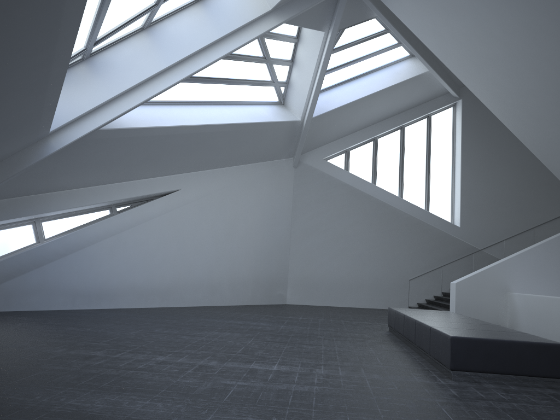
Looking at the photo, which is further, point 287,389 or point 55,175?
point 55,175

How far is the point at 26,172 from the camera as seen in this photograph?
1122cm

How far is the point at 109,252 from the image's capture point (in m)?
13.0

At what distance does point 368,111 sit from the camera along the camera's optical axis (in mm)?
20122

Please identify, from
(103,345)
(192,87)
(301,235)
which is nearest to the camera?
(103,345)

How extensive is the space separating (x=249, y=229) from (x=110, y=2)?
1019 centimetres

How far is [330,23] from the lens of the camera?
15152mm

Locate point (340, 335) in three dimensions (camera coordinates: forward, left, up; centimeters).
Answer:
(1033, -129, -267)

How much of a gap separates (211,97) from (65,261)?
22.3 ft

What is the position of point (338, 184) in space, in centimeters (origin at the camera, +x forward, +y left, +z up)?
(2045, -246, 107)

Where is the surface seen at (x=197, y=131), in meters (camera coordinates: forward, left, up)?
(14.47, 2.47, 2.34)

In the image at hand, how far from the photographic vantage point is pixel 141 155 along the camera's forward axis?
44.4 ft

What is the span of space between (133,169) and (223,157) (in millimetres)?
3605

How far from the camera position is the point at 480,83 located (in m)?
13.8

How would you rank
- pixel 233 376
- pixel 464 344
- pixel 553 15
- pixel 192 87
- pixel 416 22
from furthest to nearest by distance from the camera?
1. pixel 192 87
2. pixel 416 22
3. pixel 553 15
4. pixel 464 344
5. pixel 233 376

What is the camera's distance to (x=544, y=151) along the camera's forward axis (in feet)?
47.6

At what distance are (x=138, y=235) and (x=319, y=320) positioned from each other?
564 cm

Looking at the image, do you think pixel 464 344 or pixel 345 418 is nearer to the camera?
pixel 345 418

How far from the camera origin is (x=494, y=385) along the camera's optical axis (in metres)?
6.15

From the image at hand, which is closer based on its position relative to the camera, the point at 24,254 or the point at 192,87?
the point at 24,254

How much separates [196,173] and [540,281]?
37.1 ft

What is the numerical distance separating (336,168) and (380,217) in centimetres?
286

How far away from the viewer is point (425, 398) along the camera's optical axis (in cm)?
524
